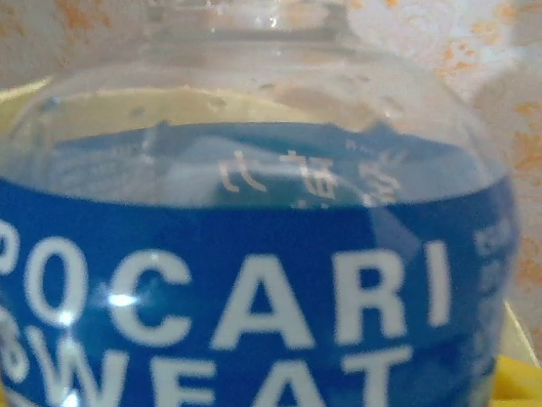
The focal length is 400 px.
Work out how far point (538, 207) is from the camera's viewpoint. Tell me briefly.
Maybe 24.1 cm.
Give me the range from the camera to point (10, 11). Tell me briefly.
29.7 cm from the camera.
hey which is further back, point (478, 85) or point (529, 328)
Tell me briefly.
Point (529, 328), by depth.
Pick the nearer of point (520, 370) and point (489, 3). Answer in a sentence.
The nearer one is point (520, 370).
How far from the camera would you say point (506, 361) is? Answer in a sentence.
That's 7.3 cm.
